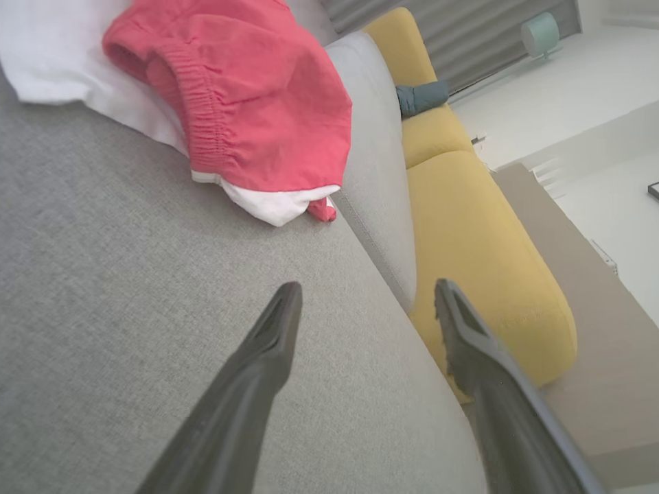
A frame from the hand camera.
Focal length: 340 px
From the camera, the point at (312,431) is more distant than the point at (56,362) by 10.0 cm.
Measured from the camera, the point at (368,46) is 196.1 cm away.
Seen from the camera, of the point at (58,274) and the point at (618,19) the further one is the point at (618,19).
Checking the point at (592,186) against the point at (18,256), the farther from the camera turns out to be the point at (592,186).
